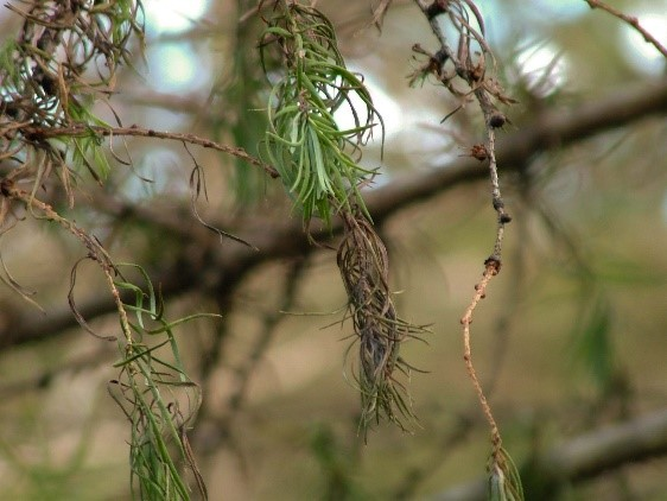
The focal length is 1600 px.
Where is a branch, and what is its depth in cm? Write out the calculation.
Pixel: (144, 134)
Edges: (23, 127), (277, 172)
Apparent span = sqrt((277 - 23)**2 + (172 - 127)**2) = 258 px
True span ~ 7.4 cm
Distance from the camera = focal length * true span / apparent span = 1600 * 7.4 / 258 = 45.9 cm
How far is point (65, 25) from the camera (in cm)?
47.7
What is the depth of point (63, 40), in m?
0.487
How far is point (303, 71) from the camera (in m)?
0.441
